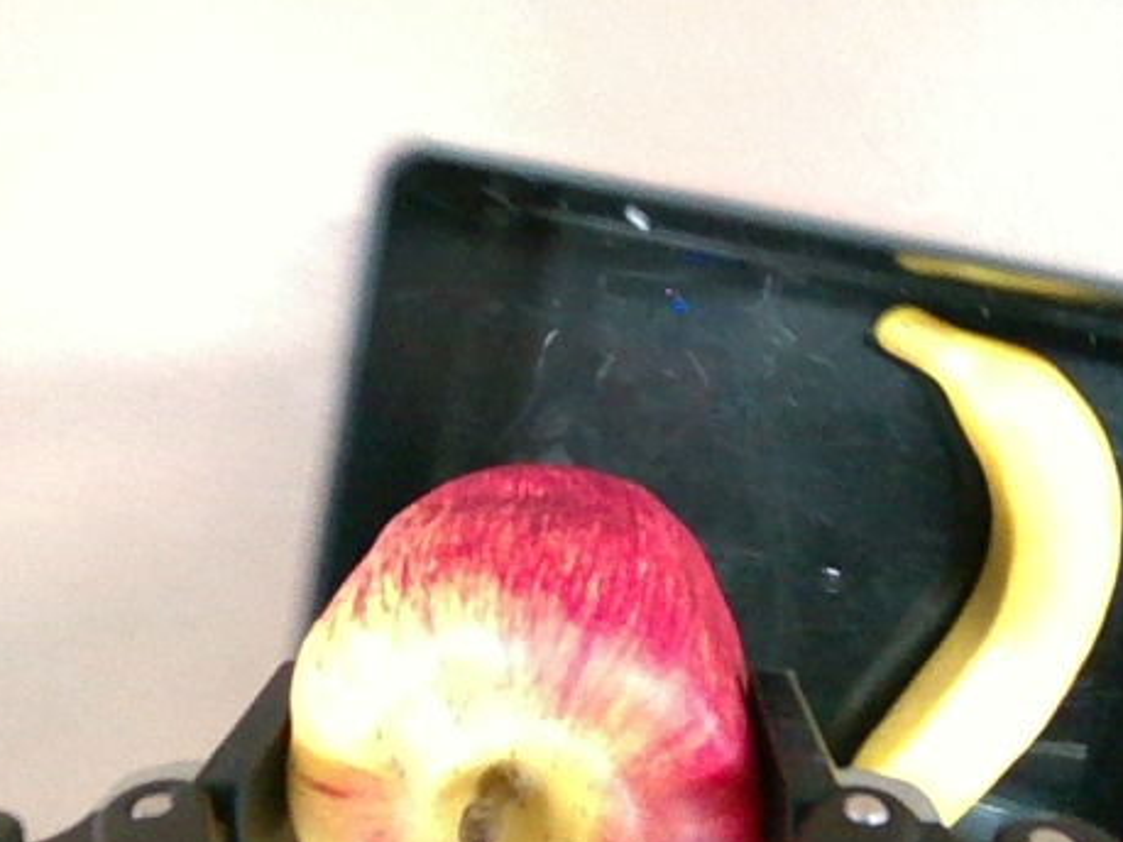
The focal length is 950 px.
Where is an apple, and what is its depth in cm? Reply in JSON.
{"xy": [524, 747], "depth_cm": 11.9}
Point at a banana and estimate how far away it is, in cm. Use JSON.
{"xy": [1041, 564], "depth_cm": 30.1}
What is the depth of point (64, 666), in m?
0.395
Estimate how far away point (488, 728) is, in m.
0.119
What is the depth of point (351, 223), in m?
0.357
